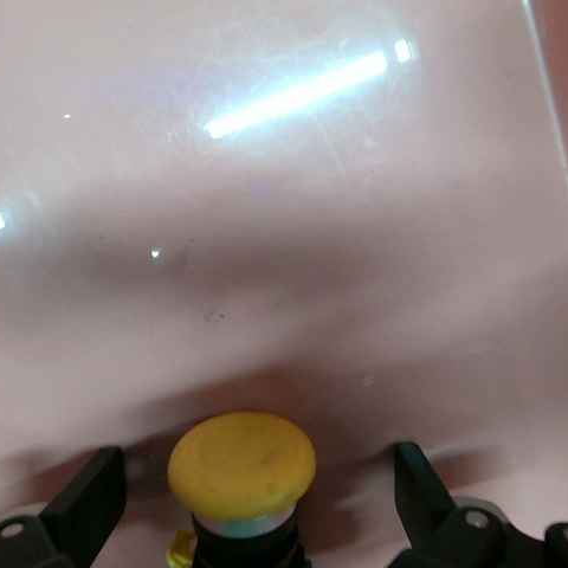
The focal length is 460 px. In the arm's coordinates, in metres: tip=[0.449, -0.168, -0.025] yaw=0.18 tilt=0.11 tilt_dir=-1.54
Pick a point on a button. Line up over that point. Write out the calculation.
Button: at (243, 468)
Going straight down, the gripper lands at: (261, 452)
Error right in the image ~ -0.002 m
Error up in the image ~ 0.018 m, after correcting for the viewing angle (in raw pixels, the point is below the landing spot)
Image right, in the arm's axes = (cos(yaw), sin(yaw)) = (cos(0.18), sin(0.18)) = (0.984, 0.179)
Image up, in the arm's axes = (-sin(yaw), cos(yaw)) = (-0.179, 0.984)
Move = error right * image right + error up * image up = -0.002 * (0.984, 0.179) + 0.018 * (-0.179, 0.984) = (-0.005, 0.017) m
Target = tip + move = (0.449, -0.168) + (-0.005, 0.017) = (0.444, -0.151) m
Length of the move = sqrt((-0.005)**2 + 0.017**2) = 0.018 m
Lined up already (within 0.02 m)? 0.018 < 0.02, so yes
